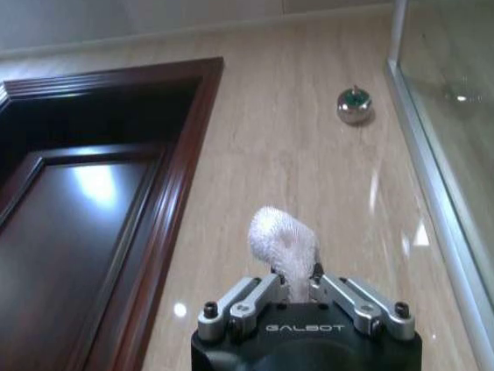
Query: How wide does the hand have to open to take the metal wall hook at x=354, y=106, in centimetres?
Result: 8.8
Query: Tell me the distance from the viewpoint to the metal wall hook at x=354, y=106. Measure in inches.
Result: 28.4
